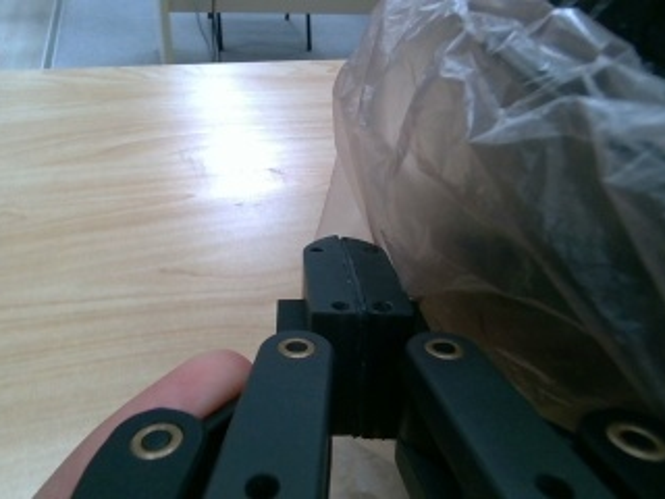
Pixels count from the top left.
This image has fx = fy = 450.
[request] quick q: the spot at (119, 23) under 130 centimeters from the cam?
A) Yes
B) No
[reply] B
[request] Estimate how far from the lens the spot at (281, 200) is.
A) 16 centimeters
B) 28 centimeters
[reply] B
[request] Report the depth value at the spot at (271, 84).
A) 39 centimeters
B) 60 centimeters
C) 145 centimeters
D) 93 centimeters
[reply] A
[request] Check if the spot at (65, 273) is closer to camera than the spot at (491, 387).
A) Yes
B) No
[reply] B
